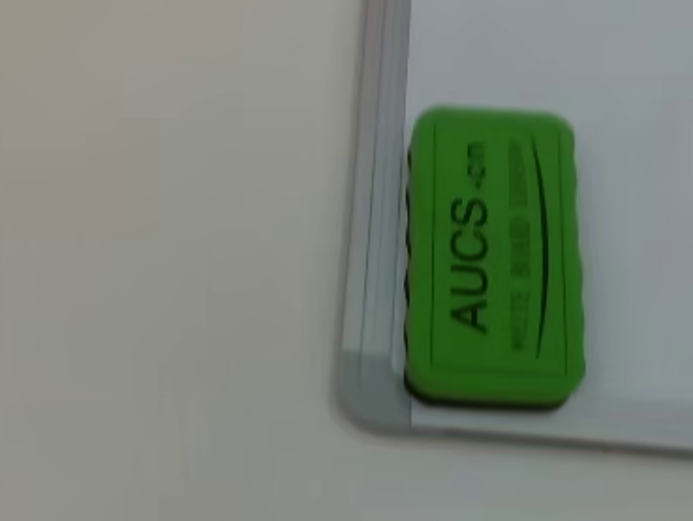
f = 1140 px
Need depth of the surface at (449, 454) from the camera.
[1] 38.1 centimetres [2] 19.4 centimetres [3] 27.2 centimetres
Answer:
1
How much is the distance from the surface at (464, 503) to the surface at (449, 454)?
[1] 2.8 centimetres [2] 1.7 centimetres
Answer:
2
How far from the camera would you say the surface at (299, 207) is?
[1] 353.5 centimetres [2] 84.4 centimetres [3] 41.3 centimetres [4] 172.8 centimetres
Answer:
3
Find the depth of the surface at (545, 230).
[1] 38.7 centimetres [2] 73.6 centimetres
Answer:
1
Tell me if the surface at (46, 506) is nearer to the camera than 30 centimetres.
[1] No [2] Yes
Answer:
1
